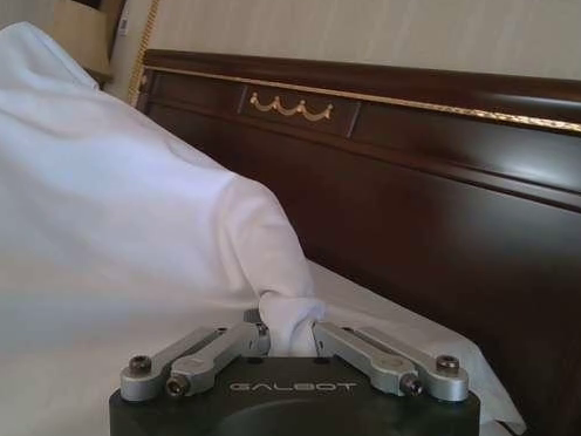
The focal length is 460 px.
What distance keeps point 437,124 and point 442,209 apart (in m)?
0.192

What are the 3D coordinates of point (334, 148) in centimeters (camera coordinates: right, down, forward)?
(11.2, -18.2, 120.3)

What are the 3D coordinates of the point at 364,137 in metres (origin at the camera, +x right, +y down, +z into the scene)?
(0.182, -0.200, 1.154)

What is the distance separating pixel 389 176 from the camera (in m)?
1.095

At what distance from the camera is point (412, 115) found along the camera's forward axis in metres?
1.082

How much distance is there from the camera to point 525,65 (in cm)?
107.8

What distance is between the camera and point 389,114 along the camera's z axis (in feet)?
3.678

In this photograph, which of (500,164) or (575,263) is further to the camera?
(500,164)

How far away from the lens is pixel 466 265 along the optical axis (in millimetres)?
958

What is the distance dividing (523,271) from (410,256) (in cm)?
22.7

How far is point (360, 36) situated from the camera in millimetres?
1371

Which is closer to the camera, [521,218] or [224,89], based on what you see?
[521,218]

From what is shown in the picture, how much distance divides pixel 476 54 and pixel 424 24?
0.178 meters

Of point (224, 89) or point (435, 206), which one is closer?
point (435, 206)

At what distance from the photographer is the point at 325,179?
3.969 ft

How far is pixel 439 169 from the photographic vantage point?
1.018 m

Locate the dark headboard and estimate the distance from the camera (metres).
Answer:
(412, 197), 1.050 metres

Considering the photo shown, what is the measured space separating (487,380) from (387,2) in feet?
3.397
